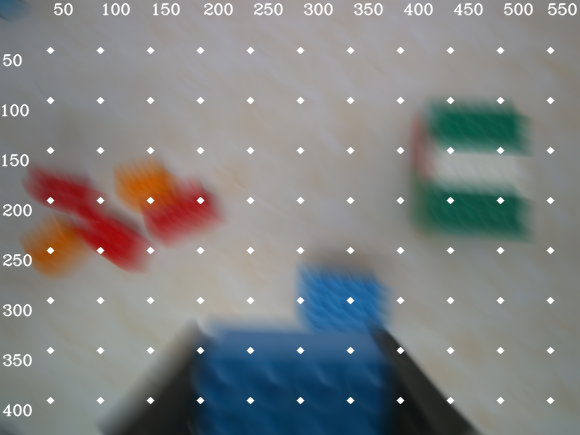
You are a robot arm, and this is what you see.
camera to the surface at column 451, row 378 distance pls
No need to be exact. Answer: 8 in
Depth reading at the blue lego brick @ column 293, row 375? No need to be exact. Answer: 3 in
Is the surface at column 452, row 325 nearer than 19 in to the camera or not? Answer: yes
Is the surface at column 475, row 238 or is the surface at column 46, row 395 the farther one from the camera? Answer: the surface at column 46, row 395
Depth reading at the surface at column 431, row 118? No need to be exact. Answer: 8 in
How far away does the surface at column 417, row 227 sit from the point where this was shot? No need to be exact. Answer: 9 in
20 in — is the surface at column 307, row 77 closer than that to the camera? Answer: yes
